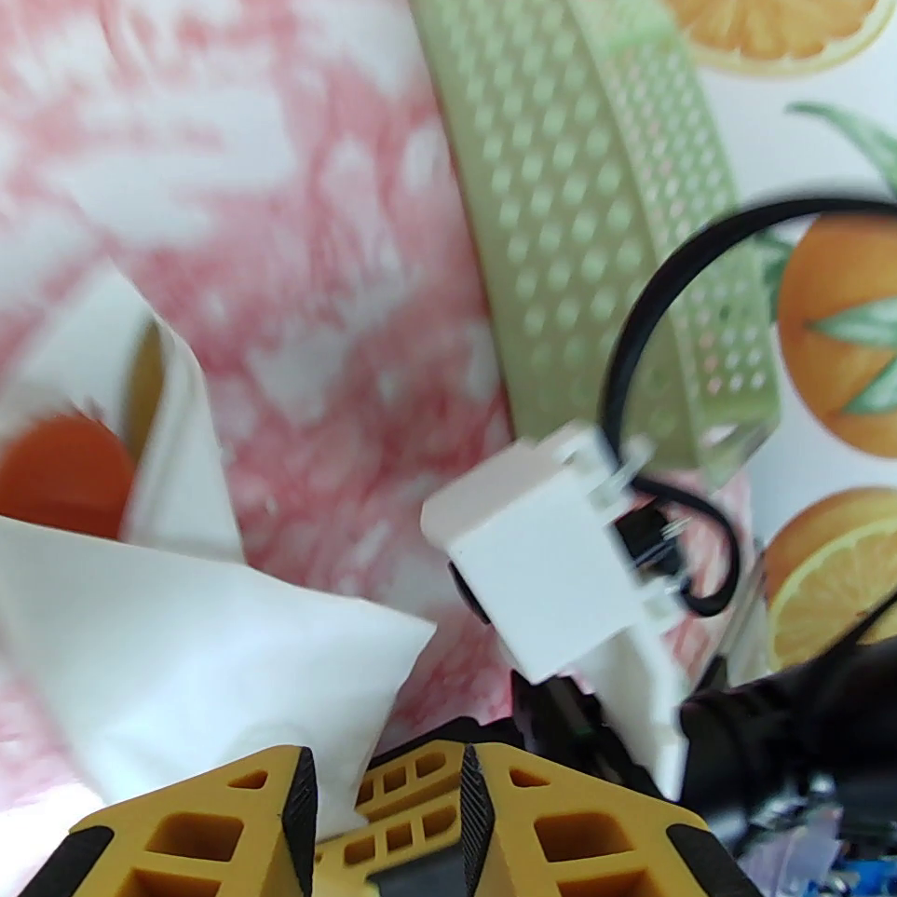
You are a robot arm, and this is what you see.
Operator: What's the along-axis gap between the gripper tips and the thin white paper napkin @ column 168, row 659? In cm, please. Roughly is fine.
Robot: 3
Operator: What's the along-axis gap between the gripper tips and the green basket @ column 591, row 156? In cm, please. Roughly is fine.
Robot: 16
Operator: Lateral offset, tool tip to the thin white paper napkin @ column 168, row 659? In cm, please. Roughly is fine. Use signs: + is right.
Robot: -4
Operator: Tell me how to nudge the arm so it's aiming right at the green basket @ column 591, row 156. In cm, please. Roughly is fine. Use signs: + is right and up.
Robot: 9, 9
